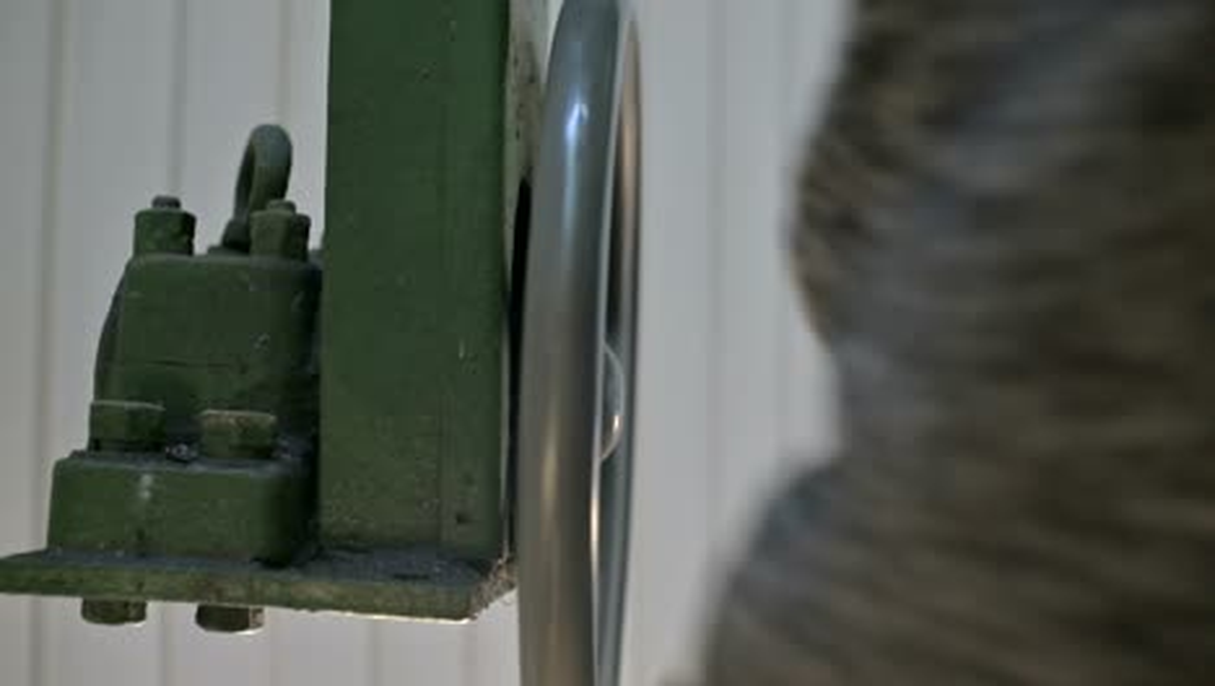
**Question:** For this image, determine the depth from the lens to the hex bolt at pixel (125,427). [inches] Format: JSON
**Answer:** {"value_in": 32.0}

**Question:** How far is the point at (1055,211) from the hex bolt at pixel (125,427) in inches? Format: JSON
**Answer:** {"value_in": 18.3}

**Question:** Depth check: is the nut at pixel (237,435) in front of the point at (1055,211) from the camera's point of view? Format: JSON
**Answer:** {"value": false}

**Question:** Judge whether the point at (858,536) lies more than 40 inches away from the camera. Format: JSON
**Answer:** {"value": false}

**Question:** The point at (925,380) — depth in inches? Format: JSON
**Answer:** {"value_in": 17.1}

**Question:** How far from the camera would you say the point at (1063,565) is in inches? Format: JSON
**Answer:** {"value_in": 16.8}

